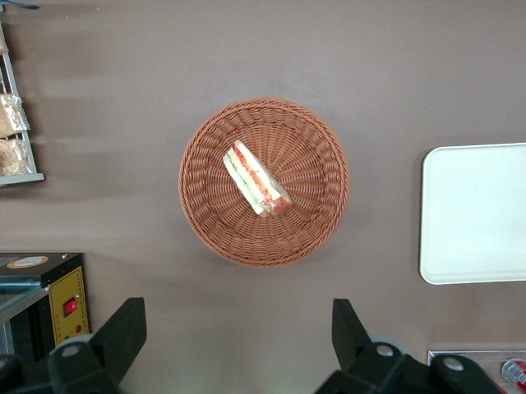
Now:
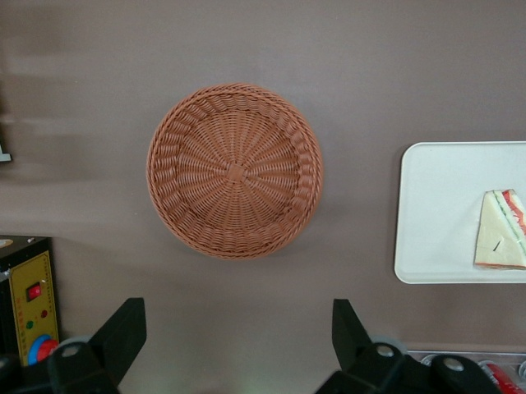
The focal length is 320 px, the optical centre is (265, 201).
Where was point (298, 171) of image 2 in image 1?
[324, 179]
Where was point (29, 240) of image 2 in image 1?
[63, 257]
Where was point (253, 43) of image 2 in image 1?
[277, 59]
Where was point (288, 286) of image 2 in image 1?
[316, 292]
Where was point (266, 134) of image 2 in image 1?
[292, 144]
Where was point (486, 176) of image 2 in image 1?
[504, 177]
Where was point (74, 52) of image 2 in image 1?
[105, 74]
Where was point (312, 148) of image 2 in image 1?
[339, 156]
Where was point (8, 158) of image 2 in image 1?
[41, 177]
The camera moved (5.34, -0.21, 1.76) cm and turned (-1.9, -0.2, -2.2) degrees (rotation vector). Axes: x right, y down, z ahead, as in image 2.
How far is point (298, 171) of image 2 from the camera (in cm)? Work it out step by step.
Same point in image 1: (324, 179)
Lens distortion: small
Without the rotation = (324, 179) rotated by (1.9, 0.2, 2.2) degrees = (326, 171)
Shift in x = 326 - 298 = 28 px
Pixels from centre = 326 - 265 = 61 px
Depth = (focal length * move right - pixels from centre * move ahead) / shift = (320 * 5.34 - 61 * 1.76) / 28 = (1708.8 - 107.36) / 28 = 1601.44 / 28 = 57.2 cm
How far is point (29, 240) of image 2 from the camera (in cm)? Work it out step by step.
Same point in image 1: (63, 257)
Lens distortion: small
Without the rotation = (63, 257) rotated by (1.9, 0.2, 2.2) degrees = (64, 238)
Shift in x = 64 - 29 = 35 px
Pixels from centre = 64 - 265 = -201 px
Depth = (focal length * move right - pixels from centre * move ahead) / shift = (320 * 5.34 - (-201) * 1.76) / 35 = (1708.8 - (-353.76)) / 35 = 2062.56 / 35 = 58.9 cm
